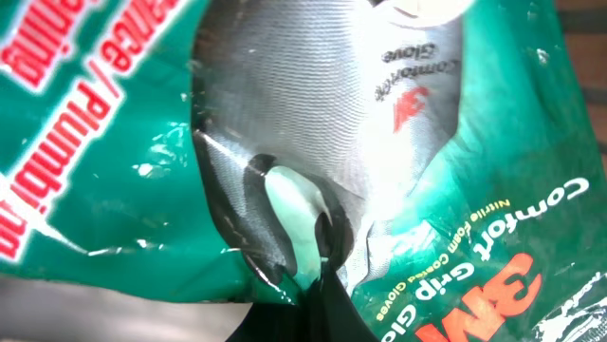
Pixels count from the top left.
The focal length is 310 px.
the spot at pixel [278, 304] depth value: 7.0 centimeters
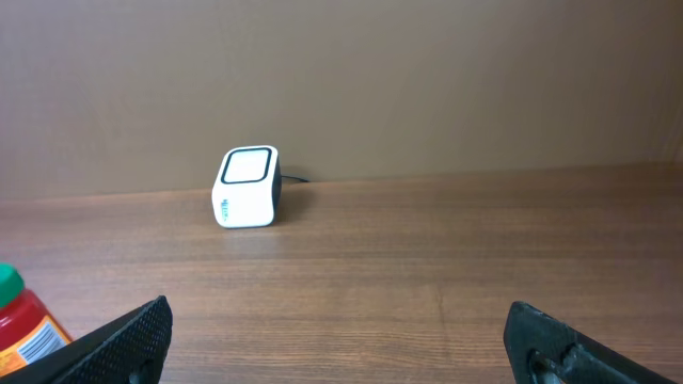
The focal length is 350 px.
the spot at pixel [553, 83] depth value: 54.5 centimeters
